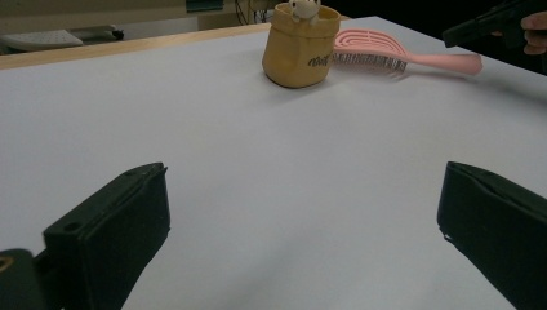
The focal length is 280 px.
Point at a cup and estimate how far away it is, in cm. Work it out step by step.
Location: (297, 58)
Edge pixels: (268, 38), (332, 52)
Size in pixels = √((332 − 268)² + (52 − 38)²) = 66 px
Actual size ≈ 7.6 cm
Depth = focal length × actual size / size in pixels = 280 × 7.6 / 66 = 32.2 cm
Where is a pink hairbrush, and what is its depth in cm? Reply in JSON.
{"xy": [365, 47], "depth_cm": 38.2}
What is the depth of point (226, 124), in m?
0.27
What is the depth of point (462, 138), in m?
0.29
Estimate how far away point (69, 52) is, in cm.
37.9
